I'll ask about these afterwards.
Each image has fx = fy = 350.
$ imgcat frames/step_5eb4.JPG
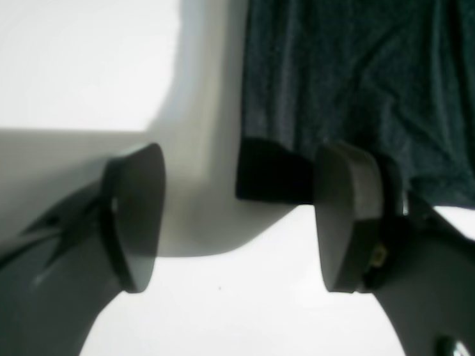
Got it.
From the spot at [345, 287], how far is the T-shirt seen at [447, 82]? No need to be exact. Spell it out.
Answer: nine centimetres
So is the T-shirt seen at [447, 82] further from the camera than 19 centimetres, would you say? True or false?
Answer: false
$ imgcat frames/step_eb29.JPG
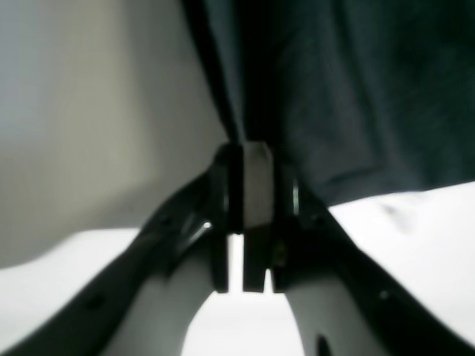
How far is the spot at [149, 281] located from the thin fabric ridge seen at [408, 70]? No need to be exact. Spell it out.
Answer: twelve centimetres
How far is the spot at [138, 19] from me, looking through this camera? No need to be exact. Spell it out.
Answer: fifteen centimetres
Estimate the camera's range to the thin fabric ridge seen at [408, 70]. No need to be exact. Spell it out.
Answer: thirteen centimetres
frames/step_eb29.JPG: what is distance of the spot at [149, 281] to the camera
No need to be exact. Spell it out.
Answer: seven centimetres
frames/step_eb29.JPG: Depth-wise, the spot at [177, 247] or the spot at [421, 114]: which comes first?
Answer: the spot at [177, 247]
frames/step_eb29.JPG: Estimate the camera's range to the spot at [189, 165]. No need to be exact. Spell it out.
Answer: fourteen centimetres
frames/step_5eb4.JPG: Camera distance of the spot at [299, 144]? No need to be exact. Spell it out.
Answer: twelve centimetres
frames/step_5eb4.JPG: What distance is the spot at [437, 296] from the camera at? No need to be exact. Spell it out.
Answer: seven centimetres
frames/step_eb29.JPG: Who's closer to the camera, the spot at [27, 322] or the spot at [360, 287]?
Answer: the spot at [360, 287]
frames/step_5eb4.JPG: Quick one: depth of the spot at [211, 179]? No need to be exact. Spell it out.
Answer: twelve centimetres
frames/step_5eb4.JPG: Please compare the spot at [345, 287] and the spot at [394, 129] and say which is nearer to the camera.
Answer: the spot at [345, 287]
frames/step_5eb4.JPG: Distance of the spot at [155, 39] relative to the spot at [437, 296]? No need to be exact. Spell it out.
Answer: twelve centimetres
